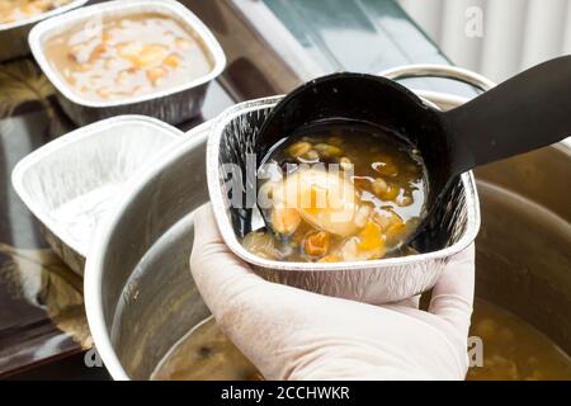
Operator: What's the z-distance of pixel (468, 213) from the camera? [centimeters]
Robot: 64.1cm
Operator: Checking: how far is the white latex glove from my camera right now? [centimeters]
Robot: 63.0cm
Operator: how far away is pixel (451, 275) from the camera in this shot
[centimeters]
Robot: 69.1cm
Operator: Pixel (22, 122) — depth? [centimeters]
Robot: 93.9cm
